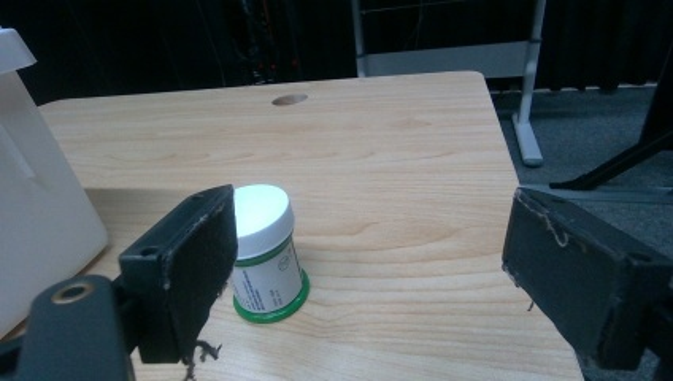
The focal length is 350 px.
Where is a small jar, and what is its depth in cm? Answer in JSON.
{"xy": [270, 278], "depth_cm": 15.4}
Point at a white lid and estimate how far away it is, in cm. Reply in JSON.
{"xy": [265, 218], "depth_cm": 14.5}
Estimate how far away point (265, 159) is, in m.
0.32
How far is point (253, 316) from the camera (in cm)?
16.5
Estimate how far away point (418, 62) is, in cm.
163.8
